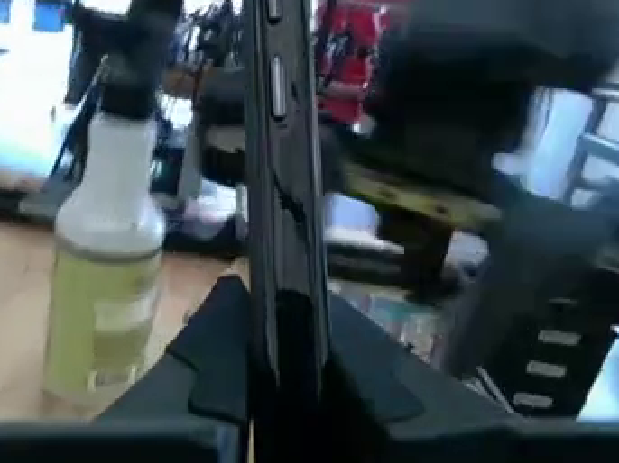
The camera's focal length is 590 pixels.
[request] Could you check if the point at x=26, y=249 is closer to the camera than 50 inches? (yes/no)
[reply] yes
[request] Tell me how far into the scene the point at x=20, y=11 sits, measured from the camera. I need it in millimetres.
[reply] The depth is 3549 millimetres.
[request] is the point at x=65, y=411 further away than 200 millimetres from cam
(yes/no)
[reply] yes
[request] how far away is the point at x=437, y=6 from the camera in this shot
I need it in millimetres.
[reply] It's 199 millimetres away.
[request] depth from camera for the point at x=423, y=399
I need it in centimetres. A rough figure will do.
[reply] Roughly 7 centimetres from the viewpoint.
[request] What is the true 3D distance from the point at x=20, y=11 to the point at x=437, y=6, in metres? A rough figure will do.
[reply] It's about 4.11 metres.
